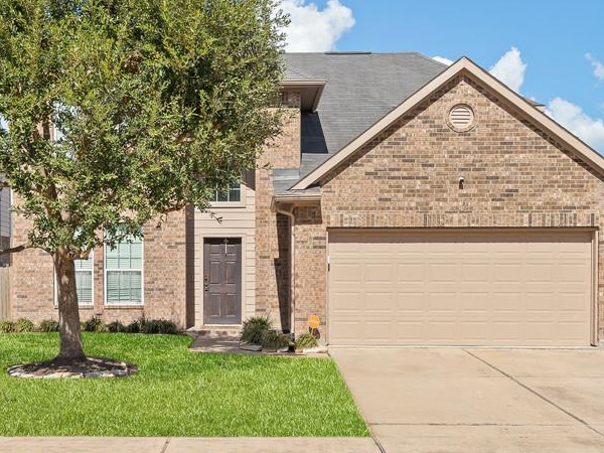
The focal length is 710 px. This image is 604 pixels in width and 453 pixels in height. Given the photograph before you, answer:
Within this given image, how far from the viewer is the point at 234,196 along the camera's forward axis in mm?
18390

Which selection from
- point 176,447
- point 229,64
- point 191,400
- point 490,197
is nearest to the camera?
point 176,447

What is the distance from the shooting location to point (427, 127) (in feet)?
46.0

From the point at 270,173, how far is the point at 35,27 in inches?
333

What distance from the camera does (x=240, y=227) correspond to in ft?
60.0

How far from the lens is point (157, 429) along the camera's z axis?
763 cm

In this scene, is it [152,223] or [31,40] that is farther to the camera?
[152,223]

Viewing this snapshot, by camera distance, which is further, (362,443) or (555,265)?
(555,265)

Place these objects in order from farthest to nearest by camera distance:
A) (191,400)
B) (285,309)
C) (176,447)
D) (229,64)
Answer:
1. (285,309)
2. (229,64)
3. (191,400)
4. (176,447)

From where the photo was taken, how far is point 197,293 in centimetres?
1859

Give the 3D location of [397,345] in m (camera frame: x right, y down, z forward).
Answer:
(1.92, 2.41, 14.25)

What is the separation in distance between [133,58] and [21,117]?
6.46ft

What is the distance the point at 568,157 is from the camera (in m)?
14.0

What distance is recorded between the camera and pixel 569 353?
13558 millimetres

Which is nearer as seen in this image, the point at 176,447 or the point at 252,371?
the point at 176,447

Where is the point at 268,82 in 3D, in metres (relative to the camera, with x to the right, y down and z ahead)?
(-0.56, -2.42, 12.01)

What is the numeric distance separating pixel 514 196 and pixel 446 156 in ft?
5.23

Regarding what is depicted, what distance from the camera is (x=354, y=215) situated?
14138mm

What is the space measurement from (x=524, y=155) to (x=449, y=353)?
4.20m

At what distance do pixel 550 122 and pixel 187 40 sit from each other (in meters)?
7.37

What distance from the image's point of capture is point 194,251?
18564mm

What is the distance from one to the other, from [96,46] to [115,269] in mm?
9177

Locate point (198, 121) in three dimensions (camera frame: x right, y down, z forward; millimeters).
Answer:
(-1613, -1649, 11293)
